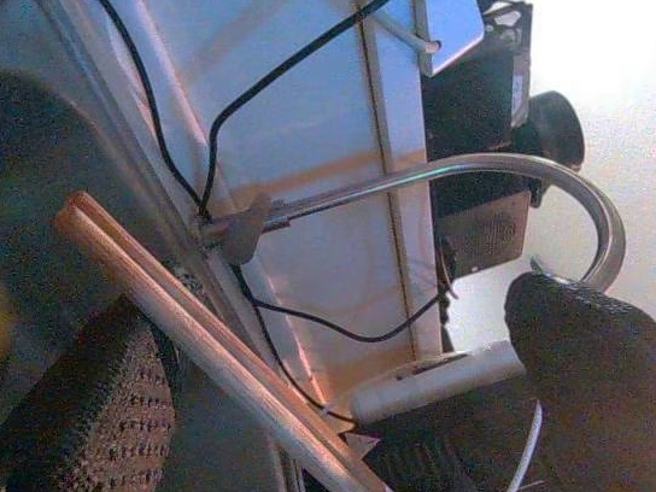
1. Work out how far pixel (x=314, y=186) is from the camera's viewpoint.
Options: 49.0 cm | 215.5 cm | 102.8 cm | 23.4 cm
49.0 cm
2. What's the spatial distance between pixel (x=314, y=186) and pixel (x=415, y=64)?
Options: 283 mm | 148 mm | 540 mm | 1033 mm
148 mm
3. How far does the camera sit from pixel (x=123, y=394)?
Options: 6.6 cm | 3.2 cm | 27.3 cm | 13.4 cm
6.6 cm
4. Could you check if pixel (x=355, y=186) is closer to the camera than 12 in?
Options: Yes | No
No
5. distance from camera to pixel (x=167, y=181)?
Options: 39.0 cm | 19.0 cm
39.0 cm
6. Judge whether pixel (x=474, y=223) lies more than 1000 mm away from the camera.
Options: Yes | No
No
